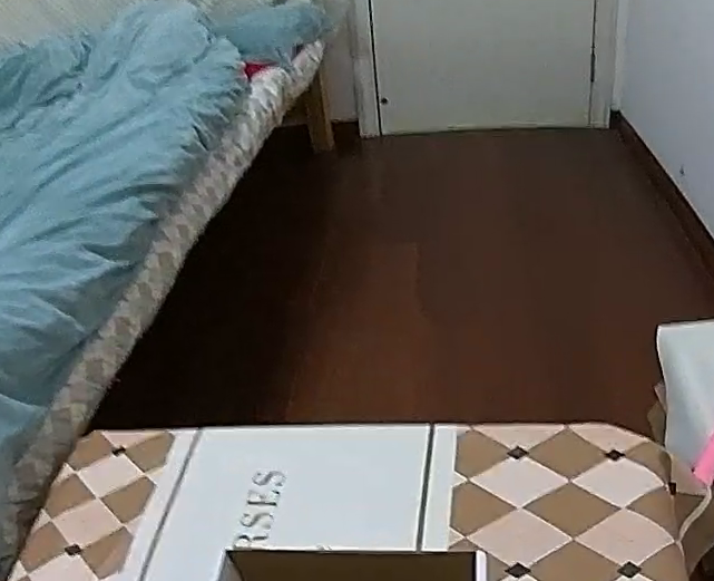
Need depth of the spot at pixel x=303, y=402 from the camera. 4.5 ft
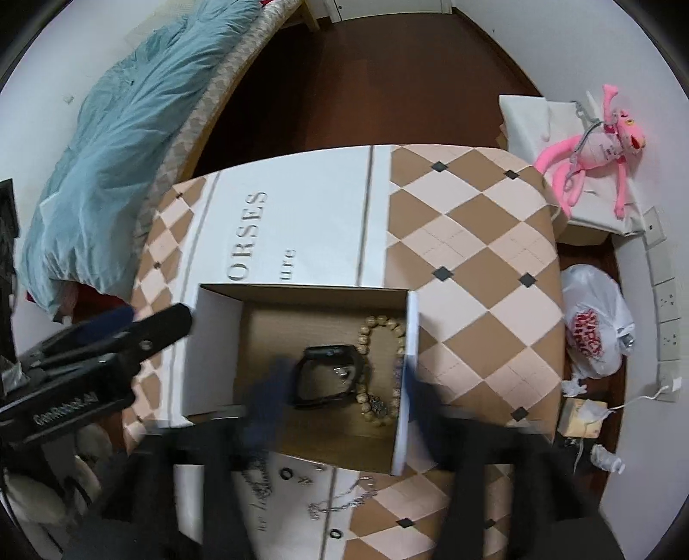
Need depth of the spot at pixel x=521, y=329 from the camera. 0.6 ft
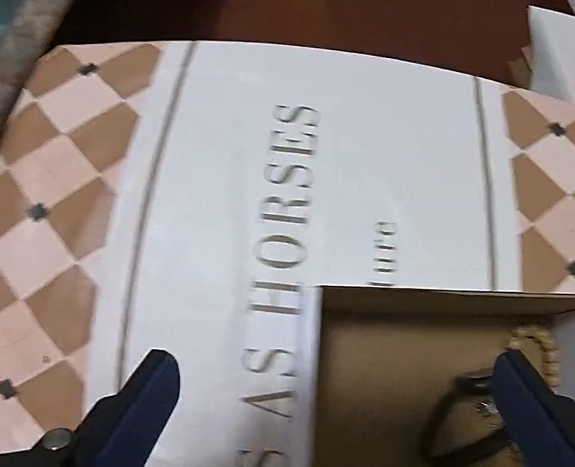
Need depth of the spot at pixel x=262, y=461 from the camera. 0.7 ft
